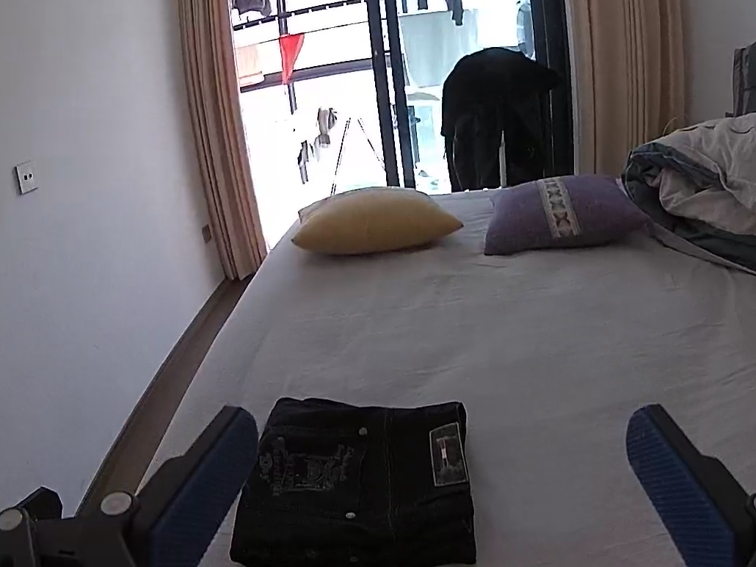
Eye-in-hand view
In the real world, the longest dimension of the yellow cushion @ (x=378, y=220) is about 15.8in.
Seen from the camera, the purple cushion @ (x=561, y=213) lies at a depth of 43.3in.
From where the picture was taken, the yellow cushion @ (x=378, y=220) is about 43.9in away.
